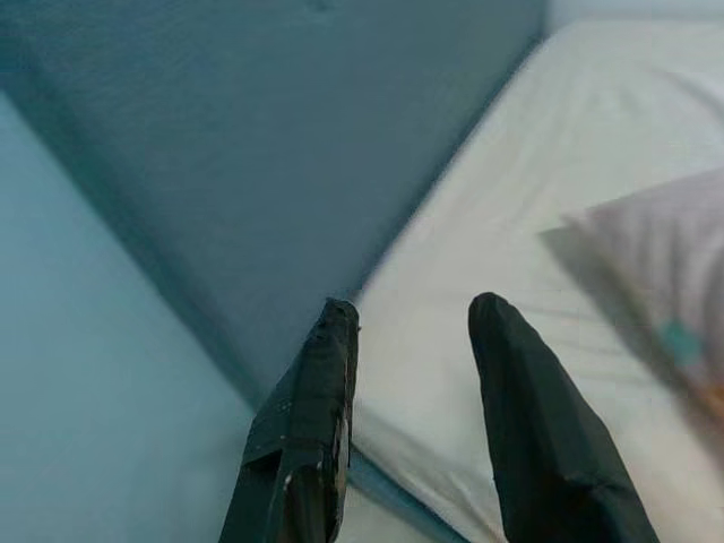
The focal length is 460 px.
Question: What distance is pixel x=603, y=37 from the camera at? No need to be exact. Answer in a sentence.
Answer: The picture puts pixel x=603, y=37 at a depth of 33 inches.

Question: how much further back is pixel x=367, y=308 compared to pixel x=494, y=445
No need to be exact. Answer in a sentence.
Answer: Along the viewing axis, pixel x=367, y=308 lies beyond pixel x=494, y=445 by 17 inches.

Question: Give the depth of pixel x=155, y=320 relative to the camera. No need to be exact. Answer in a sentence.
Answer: Seen from the camera, pixel x=155, y=320 lies at a depth of 17 inches.

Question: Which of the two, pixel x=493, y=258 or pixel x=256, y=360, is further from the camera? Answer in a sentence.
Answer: Between pixel x=493, y=258 and pixel x=256, y=360, the greater distance from the camera belongs to pixel x=493, y=258.

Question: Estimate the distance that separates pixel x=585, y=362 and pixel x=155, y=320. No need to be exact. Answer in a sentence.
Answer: A straight line from pixel x=585, y=362 to pixel x=155, y=320 would be 16 inches long.

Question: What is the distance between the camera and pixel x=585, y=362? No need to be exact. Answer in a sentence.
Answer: From the lens, pixel x=585, y=362 is about 17 inches away.

